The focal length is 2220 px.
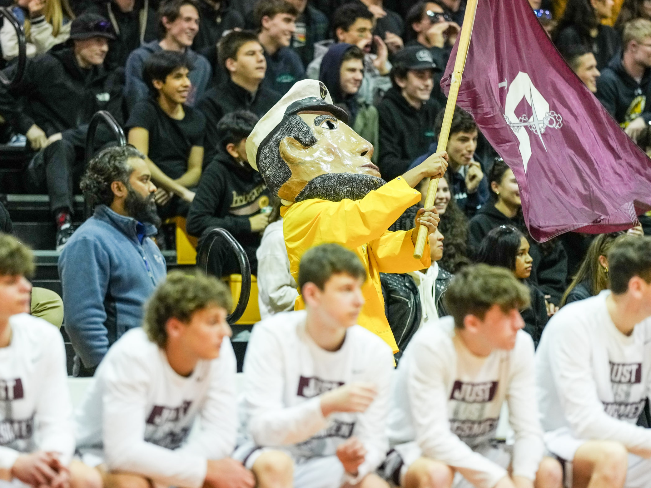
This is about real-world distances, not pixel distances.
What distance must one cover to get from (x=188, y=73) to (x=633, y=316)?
669 centimetres

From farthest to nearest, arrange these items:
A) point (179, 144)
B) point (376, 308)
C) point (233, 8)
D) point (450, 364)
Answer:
point (233, 8) > point (179, 144) > point (376, 308) > point (450, 364)

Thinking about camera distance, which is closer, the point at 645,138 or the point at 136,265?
the point at 136,265

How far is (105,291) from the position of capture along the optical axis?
9.21m

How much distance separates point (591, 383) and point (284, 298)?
2.87 metres

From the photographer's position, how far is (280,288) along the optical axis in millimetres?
10175

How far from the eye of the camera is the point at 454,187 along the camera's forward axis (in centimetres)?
1345

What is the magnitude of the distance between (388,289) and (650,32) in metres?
6.54

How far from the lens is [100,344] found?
8877 mm

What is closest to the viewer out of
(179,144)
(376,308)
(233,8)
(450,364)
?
(450,364)

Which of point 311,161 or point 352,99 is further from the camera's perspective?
point 352,99

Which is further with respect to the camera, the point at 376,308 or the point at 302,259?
the point at 376,308

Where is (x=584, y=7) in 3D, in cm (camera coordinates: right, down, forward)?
(207, -189, 1770)

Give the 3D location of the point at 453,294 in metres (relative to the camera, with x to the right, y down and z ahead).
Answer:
(0.42, 0.16, 7.25)

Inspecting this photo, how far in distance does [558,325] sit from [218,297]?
4.43 feet

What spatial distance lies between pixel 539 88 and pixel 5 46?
4968 mm

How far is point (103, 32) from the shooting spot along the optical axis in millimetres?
13797

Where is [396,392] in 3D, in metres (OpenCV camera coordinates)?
(0.24, 0.51, 7.58)

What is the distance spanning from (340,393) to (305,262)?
0.60 meters

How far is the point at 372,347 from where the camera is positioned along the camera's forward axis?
720 centimetres

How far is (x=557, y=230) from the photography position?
965 centimetres

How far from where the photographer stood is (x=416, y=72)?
1440 centimetres

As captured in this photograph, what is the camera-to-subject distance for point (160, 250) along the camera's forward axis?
11314mm
